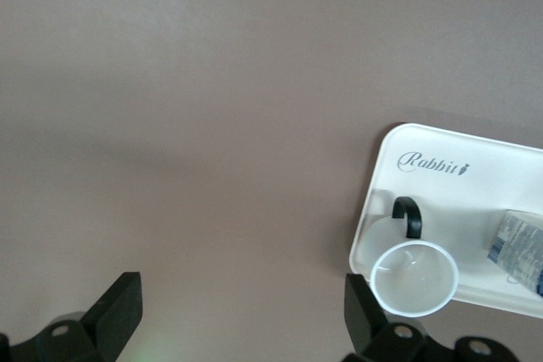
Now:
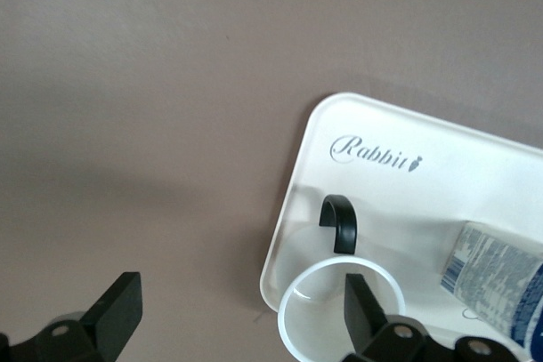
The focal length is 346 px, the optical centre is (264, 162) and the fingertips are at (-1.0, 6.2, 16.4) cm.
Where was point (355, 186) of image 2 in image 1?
[418, 188]
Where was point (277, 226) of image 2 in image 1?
[360, 219]
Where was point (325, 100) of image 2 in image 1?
[393, 129]
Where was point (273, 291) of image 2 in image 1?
[360, 265]
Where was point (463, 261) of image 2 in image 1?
[504, 240]
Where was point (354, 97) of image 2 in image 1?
[415, 125]
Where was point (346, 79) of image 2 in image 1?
[408, 111]
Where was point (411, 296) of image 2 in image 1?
[465, 267]
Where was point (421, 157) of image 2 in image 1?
[468, 164]
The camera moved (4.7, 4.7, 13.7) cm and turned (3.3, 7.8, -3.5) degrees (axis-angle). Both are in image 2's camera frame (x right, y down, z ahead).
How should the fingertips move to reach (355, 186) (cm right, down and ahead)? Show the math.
Match in image 1: (418, 188)
Lens distortion: small
Corrected for the turn = (418, 188) rotated by (-3.3, -7.8, 3.5) degrees = (363, 214)
Parallax in y = 214 − 186 = 28 px
Pixels from centre = 214 − 162 = 52 px
Depth = (focal length × move down − pixels from centre × move ahead) / parallax = (346 × 4.7 − 52 × 13.7) / 28 = (1626.2 − 712.4) / 28 = 913.8 / 28 = 32.6 cm
Right of the camera = (x − centre x) × depth / focal length = (355 − 264) × 32.6 / 346 = 8.6 cm
Down from the camera = (y − centre y) × depth / focal length = (186 − 162) × 32.6 / 346 = 2.3 cm
From the fingertips = (right, down, depth) − fingertips = (8.6, 2.3, 32.6) − (-1.0, 6.2, 16.4) = (9.6, -3.9, 16.2) cm
Would closing now pinch that exact spot? no
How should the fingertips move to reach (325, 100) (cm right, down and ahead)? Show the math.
Match in image 1: (393, 129)
Lens distortion: small
Corrected for the turn = (393, 129) rotated by (-3.3, -7.8, 3.5) degrees = (342, 156)
Parallax in y = 156 − 100 = 56 px
Pixels from centre = 156 − 162 = -6 px
Depth = (focal length × move down − pixels from centre × move ahead) / parallax = (346 × 4.7 − (-6) × 13.7) / 56 = (1626.2 − (-82.2)) / 56 = 1708.4 / 56 = 30.5 cm
Right of the camera = (x − centre x) × depth / focal length = (325 − 264) × 30.5 / 346 = 5.4 cm
Down from the camera = (y − centre y) × depth / focal length = (100 − 162) × 30.5 / 346 = -5.5 cm
From the fingertips = (right, down, depth) − fingertips = (5.4, -5.5, 30.5) − (-1.0, 6.2, 16.4) = (6.4, -11.7, 14.1) cm
Would closing now pinch that exact spot? no
